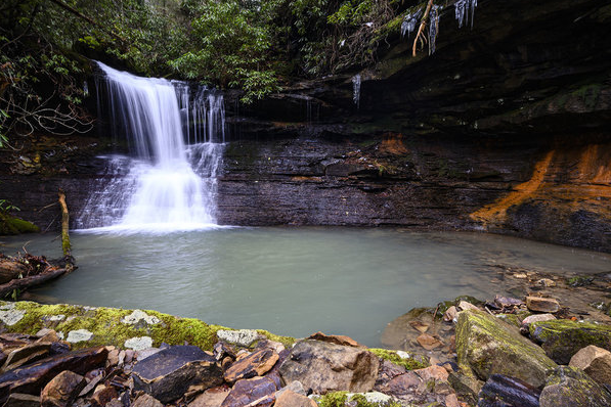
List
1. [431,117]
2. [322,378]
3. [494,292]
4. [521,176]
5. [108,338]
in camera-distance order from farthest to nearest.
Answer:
1. [431,117]
2. [521,176]
3. [494,292]
4. [108,338]
5. [322,378]

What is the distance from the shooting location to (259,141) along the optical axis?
12.9m

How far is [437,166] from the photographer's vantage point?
10.4m

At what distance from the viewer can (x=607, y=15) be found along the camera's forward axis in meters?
6.14

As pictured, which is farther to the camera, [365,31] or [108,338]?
[365,31]

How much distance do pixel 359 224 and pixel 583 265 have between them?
19.9 ft

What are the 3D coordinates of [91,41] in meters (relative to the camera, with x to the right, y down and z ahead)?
(-5.28, -4.00, 8.02)

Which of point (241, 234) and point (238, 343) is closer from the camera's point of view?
point (238, 343)

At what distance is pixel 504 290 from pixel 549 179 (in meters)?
6.70

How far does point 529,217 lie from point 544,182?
1.33 metres

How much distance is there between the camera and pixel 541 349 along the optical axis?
197cm

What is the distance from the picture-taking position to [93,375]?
5.52ft

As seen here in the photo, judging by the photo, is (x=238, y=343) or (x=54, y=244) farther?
(x=54, y=244)

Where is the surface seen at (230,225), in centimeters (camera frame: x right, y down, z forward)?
(-257, 85, 1028)

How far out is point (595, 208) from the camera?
273 inches

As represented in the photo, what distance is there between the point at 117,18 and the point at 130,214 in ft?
18.8

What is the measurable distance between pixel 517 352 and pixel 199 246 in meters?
6.94

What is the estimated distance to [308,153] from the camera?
38.8 ft

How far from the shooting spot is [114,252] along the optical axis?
678cm

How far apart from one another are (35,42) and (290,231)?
8881mm

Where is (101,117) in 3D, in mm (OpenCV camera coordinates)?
(-7990, -3335, 12434)

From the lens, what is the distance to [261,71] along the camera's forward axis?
1284 centimetres

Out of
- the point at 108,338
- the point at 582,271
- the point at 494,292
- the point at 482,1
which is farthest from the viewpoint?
the point at 482,1
